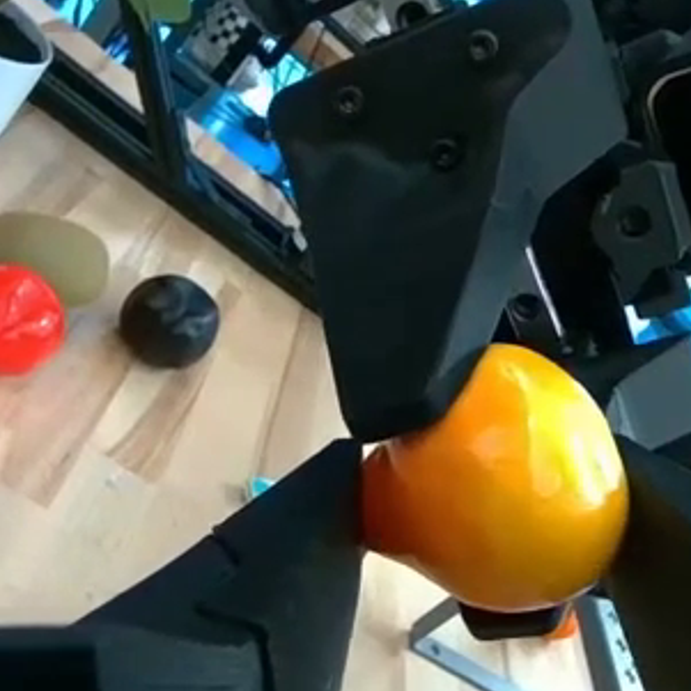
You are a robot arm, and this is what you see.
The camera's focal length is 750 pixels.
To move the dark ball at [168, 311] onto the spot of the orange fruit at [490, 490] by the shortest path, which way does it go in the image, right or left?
Right.
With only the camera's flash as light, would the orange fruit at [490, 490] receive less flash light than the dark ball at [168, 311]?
No.
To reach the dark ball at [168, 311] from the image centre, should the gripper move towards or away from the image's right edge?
Away from.
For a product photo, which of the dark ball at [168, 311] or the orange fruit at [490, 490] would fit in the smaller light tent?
The orange fruit.
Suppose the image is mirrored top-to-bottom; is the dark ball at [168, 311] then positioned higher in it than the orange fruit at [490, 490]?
No.
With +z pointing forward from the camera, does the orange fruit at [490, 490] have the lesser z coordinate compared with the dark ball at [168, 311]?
Yes.
